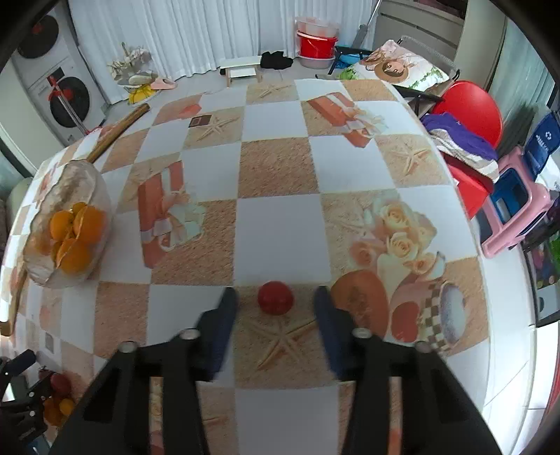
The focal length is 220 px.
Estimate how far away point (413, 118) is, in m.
0.18
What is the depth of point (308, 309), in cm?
12.5
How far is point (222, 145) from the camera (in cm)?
18.8
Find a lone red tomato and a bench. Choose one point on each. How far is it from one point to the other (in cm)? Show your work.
Lone red tomato: at (275, 298), depth: about 11.3 cm
Bench: at (244, 62), depth: about 114.2 cm
Gap in the image plane: about 131.5 cm
Depth gap = 114.2 - 11.3 = 102.9 cm
Distance = sqrt(gap in the image plane^2 + depth gap^2) = sqrt(131.5^2 + 102.9^2) = 167.0 cm
